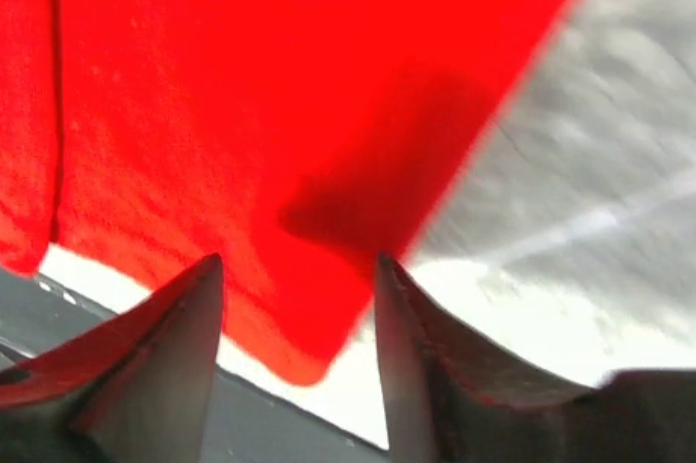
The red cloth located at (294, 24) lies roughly 6 centimeters from the fingertips.
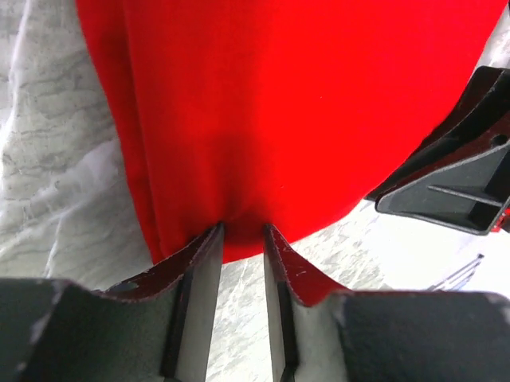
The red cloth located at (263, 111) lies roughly 6 centimeters from the fingertips.
